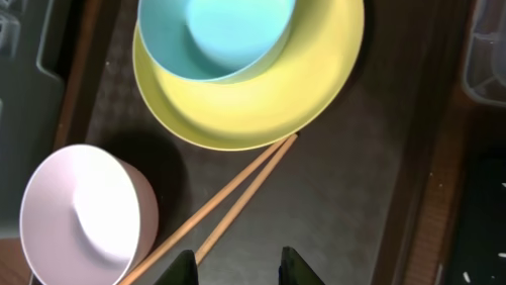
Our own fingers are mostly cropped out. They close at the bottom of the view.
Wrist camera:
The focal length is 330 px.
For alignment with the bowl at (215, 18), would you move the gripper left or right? That's left.
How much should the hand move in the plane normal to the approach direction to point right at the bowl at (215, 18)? It's 15mm to the left and 63mm up in the gripper's frame.
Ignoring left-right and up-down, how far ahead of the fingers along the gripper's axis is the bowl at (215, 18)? I'd say 229mm.
